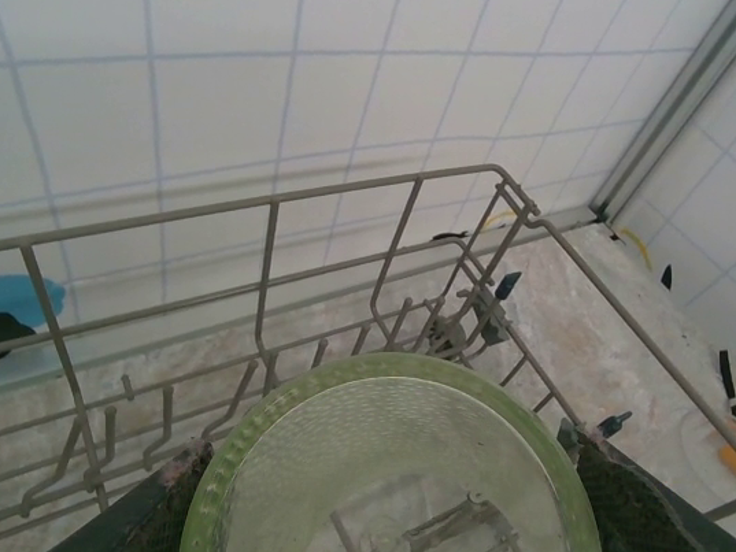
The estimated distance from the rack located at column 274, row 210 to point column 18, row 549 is 230 mm.
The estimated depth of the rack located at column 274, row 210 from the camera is 273 mm.
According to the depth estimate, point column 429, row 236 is 541 mm from the camera.
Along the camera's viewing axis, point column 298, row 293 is 452 mm out.
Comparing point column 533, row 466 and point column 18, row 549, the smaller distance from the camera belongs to point column 533, row 466.
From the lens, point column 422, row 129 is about 420 mm away.
